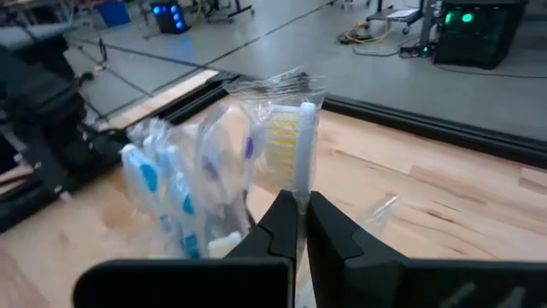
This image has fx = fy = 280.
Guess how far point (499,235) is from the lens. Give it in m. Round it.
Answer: 0.3
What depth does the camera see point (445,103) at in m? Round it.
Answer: 2.1
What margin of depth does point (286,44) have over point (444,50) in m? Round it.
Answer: 1.0
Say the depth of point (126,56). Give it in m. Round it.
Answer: 4.0
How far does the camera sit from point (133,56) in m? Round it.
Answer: 4.0
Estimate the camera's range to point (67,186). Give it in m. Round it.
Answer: 0.4
